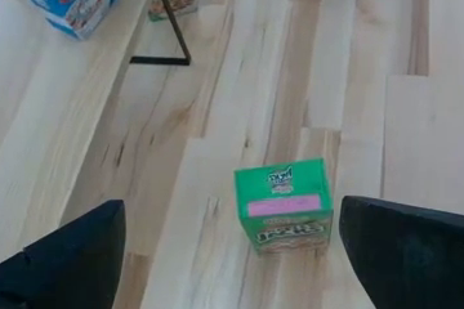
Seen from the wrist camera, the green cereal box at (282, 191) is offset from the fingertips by 5.9 centimetres to the right.
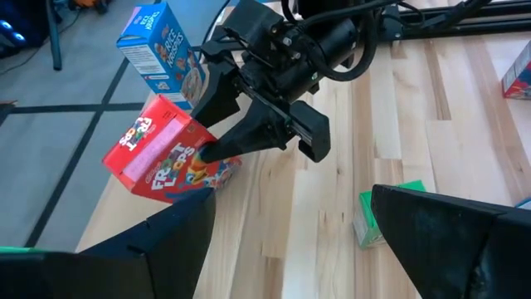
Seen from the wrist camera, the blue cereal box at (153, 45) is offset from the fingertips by 13.9 centimetres to the left.
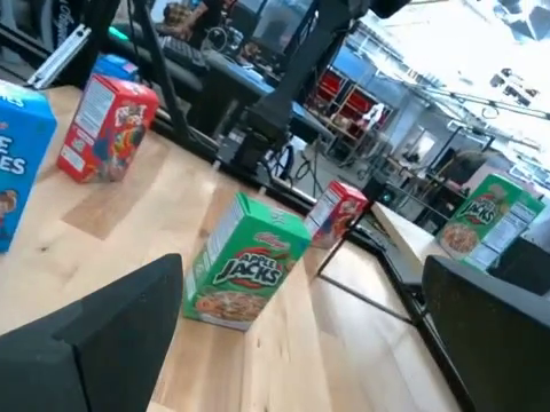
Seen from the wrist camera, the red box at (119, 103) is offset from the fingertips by 17.6 centimetres to the left.
